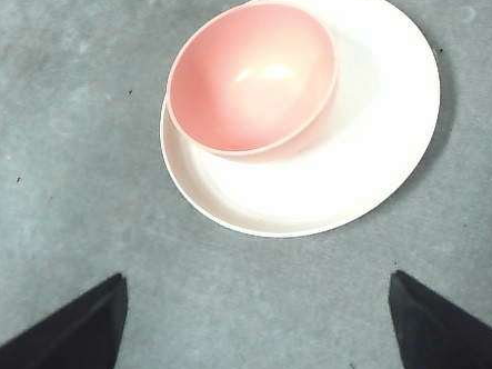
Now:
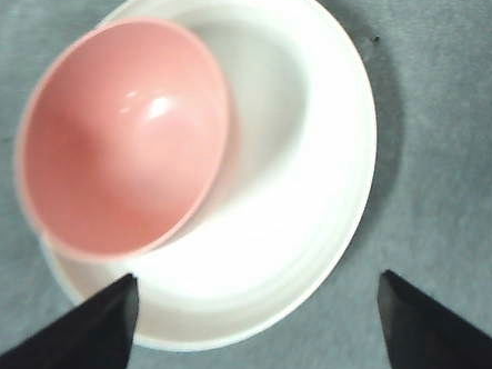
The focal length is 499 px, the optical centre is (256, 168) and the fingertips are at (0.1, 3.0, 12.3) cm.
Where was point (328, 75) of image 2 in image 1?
[405, 65]
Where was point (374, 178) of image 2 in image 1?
[430, 142]
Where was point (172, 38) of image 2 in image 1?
[302, 18]
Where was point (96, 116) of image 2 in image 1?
[219, 69]
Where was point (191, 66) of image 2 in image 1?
[309, 42]
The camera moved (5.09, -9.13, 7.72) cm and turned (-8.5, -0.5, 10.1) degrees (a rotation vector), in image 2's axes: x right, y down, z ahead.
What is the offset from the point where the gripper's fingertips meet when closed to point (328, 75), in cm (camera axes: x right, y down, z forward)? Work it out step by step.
Same point in image 1: (405, 65)
Lens distortion: small
With the camera's turn undone = (405, 65) rotated by (8.5, 0.5, -10.1) degrees = (389, -42)
Disparity in y = -42 - 75 = -117 px
Pixels from centre = -42 - 168 = -210 px
Depth = (focal length * move down - pixels from centre * move ahead) / disparity = (499 * (-9.13) - (-210) * 7.72) / (-117) = (-4555.87 - (-1621.2)) / (-117) = -2934.67 / (-117) = 25.1 cm
Right of the camera = (x - centre x) * depth / focal length = (328 - 256) * 25.1 / 499 = 3.6 cm
Down from the camera = (y - centre y) * depth / focal length = (75 - 168) * 25.1 / 499 = -4.7 cm
Offset = (right, down, depth) - fingertips = (3.6, -4.7, 25.1) - (0.1, 3.0, 12.3) = (3.5, -7.7, 12.8) cm
Between the fingers? no
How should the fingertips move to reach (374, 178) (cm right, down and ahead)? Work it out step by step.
Same point in image 1: (430, 142)
Lens distortion: small
With the camera's turn undone = (430, 142) rotated by (8.5, 0.5, -10.1) degrees = (425, 35)
Disparity in y = 35 - 178 = -143 px
Pixels from centre = 35 - 168 = -133 px
Depth = (focal length * move down - pixels from centre * move ahead) / disparity = (499 * (-9.13) - (-133) * 7.72) / (-143) = (-4555.87 - (-1026.76)) / (-143) = -3529.11 / (-143) = 24.7 cm
Right of the camera = (x - centre x) * depth / focal length = (374 - 256) * 24.7 / 499 = 5.8 cm
Down from the camera = (y - centre y) * depth / focal length = (178 - 168) * 24.7 / 499 = 0.5 cm
Offset = (right, down, depth) - fingertips = (5.8, 0.5, 24.7) - (0.1, 3.0, 12.3) = (5.7, -2.5, 12.4) cm
Between the fingers? no
